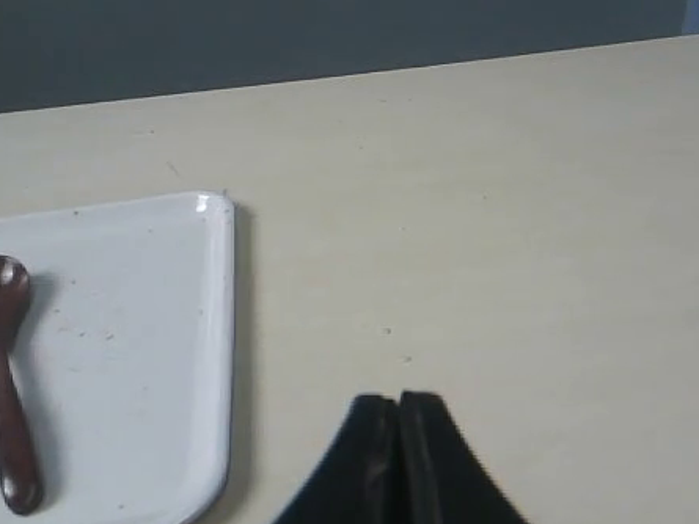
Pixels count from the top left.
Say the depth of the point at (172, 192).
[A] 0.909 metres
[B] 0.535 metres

B

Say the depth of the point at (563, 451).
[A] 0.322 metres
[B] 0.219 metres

A

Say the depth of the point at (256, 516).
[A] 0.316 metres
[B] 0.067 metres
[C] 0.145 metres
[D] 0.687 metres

A

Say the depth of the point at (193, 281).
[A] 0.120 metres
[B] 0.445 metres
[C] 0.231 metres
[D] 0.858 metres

B

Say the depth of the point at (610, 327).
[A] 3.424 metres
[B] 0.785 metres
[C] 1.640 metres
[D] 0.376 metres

D

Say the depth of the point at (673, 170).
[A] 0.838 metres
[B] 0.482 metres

B

